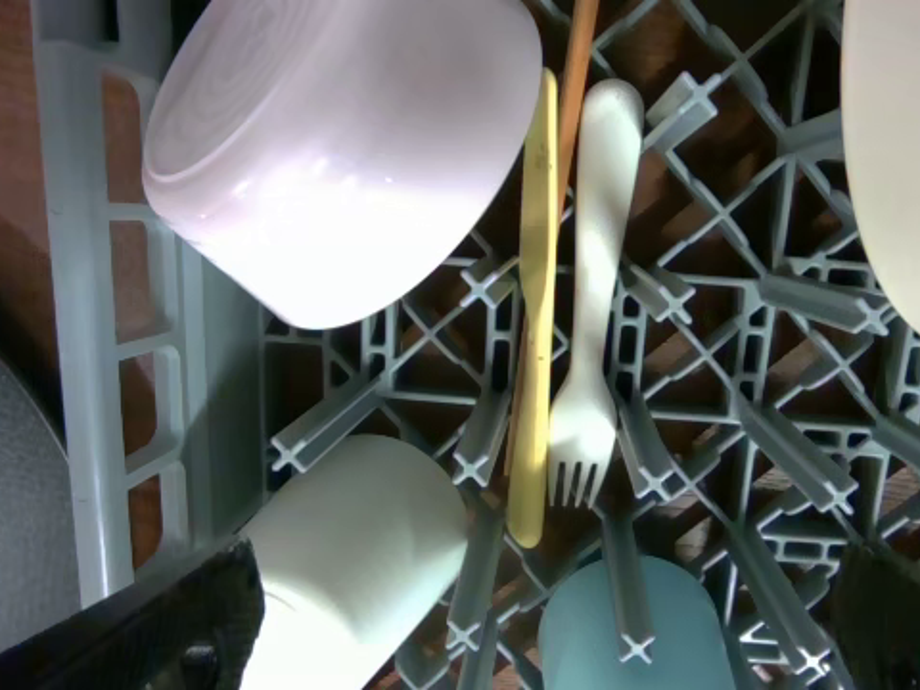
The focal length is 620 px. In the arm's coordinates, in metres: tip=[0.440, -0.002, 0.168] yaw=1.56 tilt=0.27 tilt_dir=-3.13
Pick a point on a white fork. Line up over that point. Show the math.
White fork: pixel (593, 326)
Where the gripper would land: (552, 379)
Error right in the image ~ 0.016 m
Error up in the image ~ 0.018 m
Image right, in the arm's axes = (cos(yaw), sin(yaw)) = (cos(1.56), sin(1.56)) = (0.011, 1.000)
Image up, in the arm's axes = (-sin(yaw), cos(yaw)) = (-1.000, 0.011)
Move = error right * image right + error up * image up = 0.016 * (0.011, 1.000) + 0.018 * (-1.000, 0.011) = (-0.018, 0.016) m
Target = tip + move = (0.440, -0.002) + (-0.018, 0.016) = (0.422, 0.014) m
Distance to move = sqrt((-0.018)**2 + 0.016**2) = 0.024 m
Lined up already (within 0.02 m)? 0.024 >= 0.02, so no
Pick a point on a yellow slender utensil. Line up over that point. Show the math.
Yellow slender utensil: pixel (537, 309)
Where the gripper would land: (552, 379)
Error right in the image ~ -0.005 m
Error up in the image ~ 0.027 m
Image right, in the arm's axes = (cos(yaw), sin(yaw)) = (cos(1.56), sin(1.56)) = (0.011, 1.000)
Image up, in the arm's axes = (-sin(yaw), cos(yaw)) = (-1.000, 0.011)
Move = error right * image right + error up * image up = -0.005 * (0.011, 1.000) + 0.027 * (-1.000, 0.011) = (-0.027, -0.005) m
Target = tip + move = (0.440, -0.002) + (-0.027, -0.005) = (0.413, -0.007) m
Distance to move = sqrt((-0.027)**2 + (-0.005)**2) = 0.027 m
Lined up already (within 0.02 m)? 0.027 >= 0.02, so no
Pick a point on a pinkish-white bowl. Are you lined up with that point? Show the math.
Pinkish-white bowl: pixel (345, 161)
Where the gripper would land: (552, 379)
Error right in the image ~ -0.046 m
Error up in the image ~ 0.068 m
Image right, in the arm's axes = (cos(yaw), sin(yaw)) = (cos(1.56), sin(1.56)) = (0.011, 1.000)
Image up, in the arm's axes = (-sin(yaw), cos(yaw)) = (-1.000, 0.011)
Move = error right * image right + error up * image up = -0.046 * (0.011, 1.000) + 0.068 * (-1.000, 0.011) = (-0.069, -0.045) m
Target = tip + move = (0.440, -0.002) + (-0.069, -0.045) = (0.371, -0.047) m
Distance to move = sqrt((-0.069)**2 + (-0.045)**2) = 0.082 m
Lined up (within 0.02 m)? 0.082 >= 0.02, so no
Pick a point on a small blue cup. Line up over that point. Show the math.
Small blue cup: pixel (583, 637)
Where the gripper would land: (552, 379)
Error right in the image ~ 0.012 m
Error up in the image ~ -0.092 m
Image right, in the arm's axes = (cos(yaw), sin(yaw)) = (cos(1.56), sin(1.56)) = (0.011, 1.000)
Image up, in the arm's axes = (-sin(yaw), cos(yaw)) = (-1.000, 0.011)
Move = error right * image right + error up * image up = 0.012 * (0.011, 1.000) + (-0.092) * (-1.000, 0.011) = (0.092, 0.011) m
Target = tip + move = (0.440, -0.002) + (0.092, 0.011) = (0.532, 0.009) m
Distance to move = sqrt(0.092**2 + 0.011**2) = 0.093 m
Lined up already (within 0.02 m)? 0.093 >= 0.02, so no
